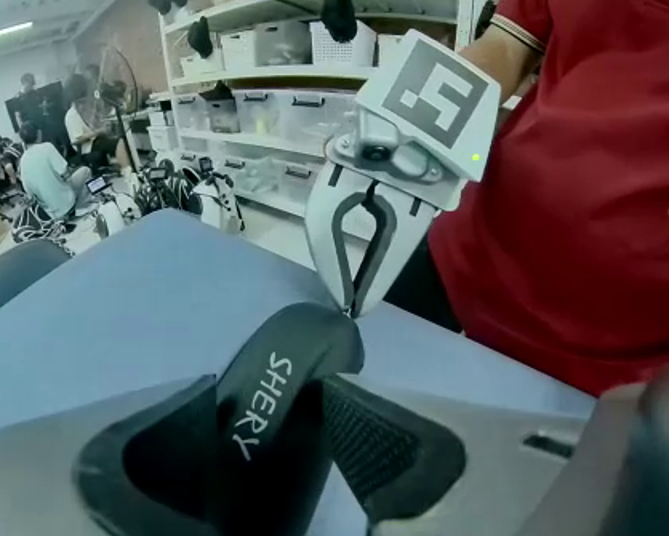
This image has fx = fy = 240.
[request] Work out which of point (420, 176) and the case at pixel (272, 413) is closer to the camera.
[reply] the case at pixel (272, 413)
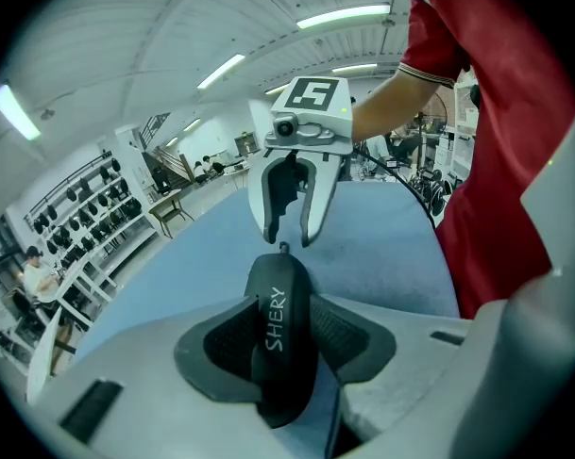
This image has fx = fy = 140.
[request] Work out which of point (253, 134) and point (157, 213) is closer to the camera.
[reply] point (157, 213)
